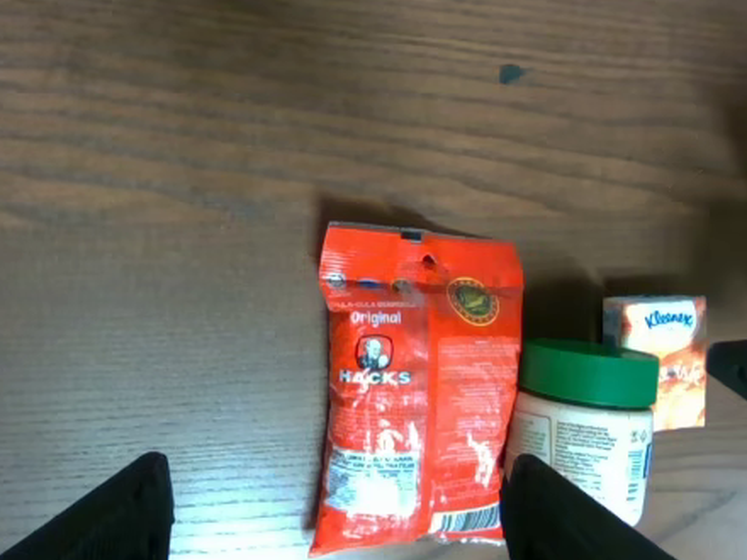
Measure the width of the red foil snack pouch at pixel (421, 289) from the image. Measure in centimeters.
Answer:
About 9.2 centimeters.
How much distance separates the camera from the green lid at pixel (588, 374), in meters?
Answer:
About 0.255 meters.
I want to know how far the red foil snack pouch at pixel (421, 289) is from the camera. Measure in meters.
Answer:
About 0.265 meters.
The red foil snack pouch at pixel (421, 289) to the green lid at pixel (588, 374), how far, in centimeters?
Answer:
About 8.6 centimeters.
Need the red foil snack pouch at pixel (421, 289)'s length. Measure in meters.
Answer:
About 0.153 meters.
